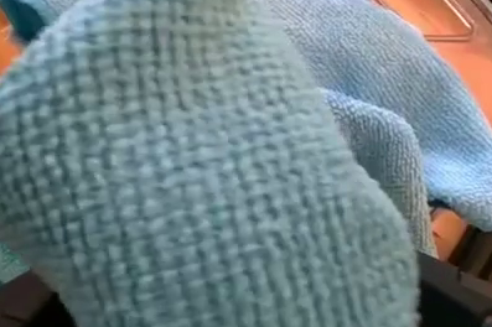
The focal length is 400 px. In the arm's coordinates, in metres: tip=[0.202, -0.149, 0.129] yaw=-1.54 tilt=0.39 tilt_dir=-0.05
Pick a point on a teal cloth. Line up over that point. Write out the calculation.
Teal cloth: pixel (201, 219)
Where the gripper would land: (233, 240)
Error right in the image ≈ -0.011 m
Error up in the image ≈ 0.010 m
Image right, in the arm's axes = (cos(yaw), sin(yaw)) = (cos(-1.54), sin(-1.54)) = (0.031, -1.000)
Image up, in the arm's axes = (-sin(yaw), cos(yaw)) = (1.000, 0.031)
Move = error right × image right + error up × image up = -0.011 × (0.031, -1.000) + 0.010 × (1.000, 0.031) = (0.010, 0.011) m
Goal = tip + move = (0.202, -0.149) + (0.010, 0.011) = (0.212, -0.138) m
Distance to move = √(0.010² + 0.011²) = 0.015 m
Lined up before the move (within 0.02 m)? 0.015 < 0.02, so yes
